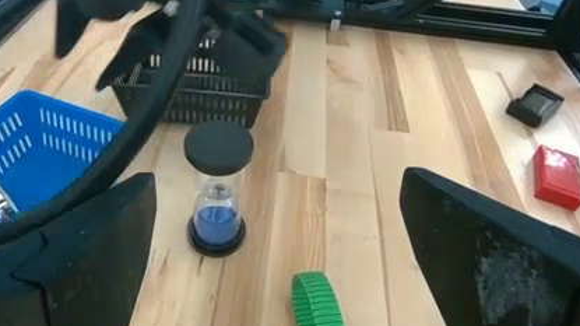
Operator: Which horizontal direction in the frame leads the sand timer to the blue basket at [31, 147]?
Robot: left
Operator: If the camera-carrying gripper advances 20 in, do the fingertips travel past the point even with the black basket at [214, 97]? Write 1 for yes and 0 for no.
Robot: 1
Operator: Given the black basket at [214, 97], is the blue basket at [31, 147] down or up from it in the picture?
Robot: down
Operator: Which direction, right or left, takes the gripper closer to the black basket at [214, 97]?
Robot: left
